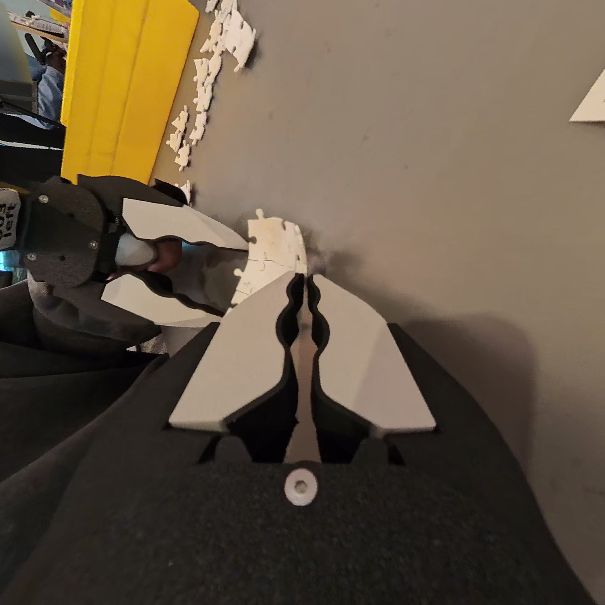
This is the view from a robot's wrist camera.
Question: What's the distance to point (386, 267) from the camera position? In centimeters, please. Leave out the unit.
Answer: 13.1

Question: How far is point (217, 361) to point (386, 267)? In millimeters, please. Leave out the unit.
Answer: 90

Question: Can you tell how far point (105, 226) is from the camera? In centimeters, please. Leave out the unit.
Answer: 19.3

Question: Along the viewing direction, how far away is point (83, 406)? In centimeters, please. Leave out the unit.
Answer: 29.9

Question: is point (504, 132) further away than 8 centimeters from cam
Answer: yes

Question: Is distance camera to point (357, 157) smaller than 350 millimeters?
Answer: yes

